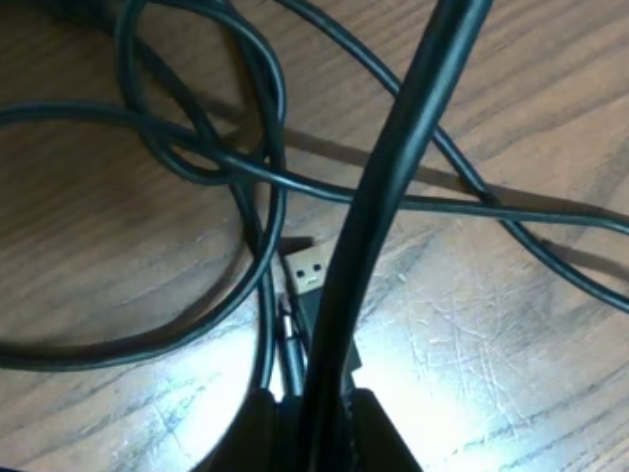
From where the picture was taken, point (395, 469) is about 6.9 cm away.
From point (168, 308) to point (272, 56) it is 8.0 cm.
Compared with point (168, 308), point (572, 379) is farther from the lens by 2.7 cm.
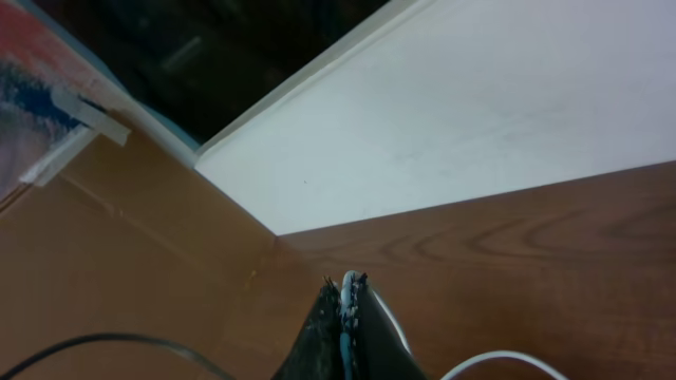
From where the picture was taken, point (508, 69) is about 43.9 cm away.
From point (413, 209) to point (481, 201) it is 15.2 cm.
Compared with point (481, 201), point (294, 233) is farther from the lens by 42.2 cm.
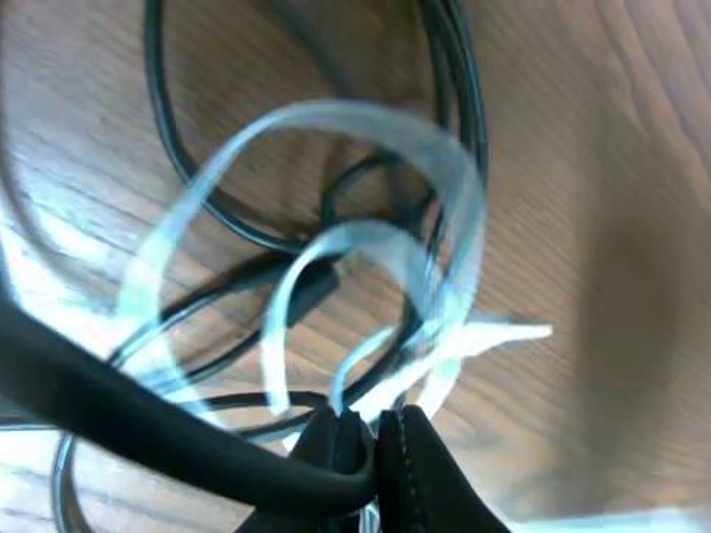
From where the picture was taken, point (590, 418) is about 30.4 cm away.
From point (117, 54) to point (137, 336) it is 9.3 cm.
Compared with point (402, 474), point (137, 336) is farther from the lens by 10.7 cm.
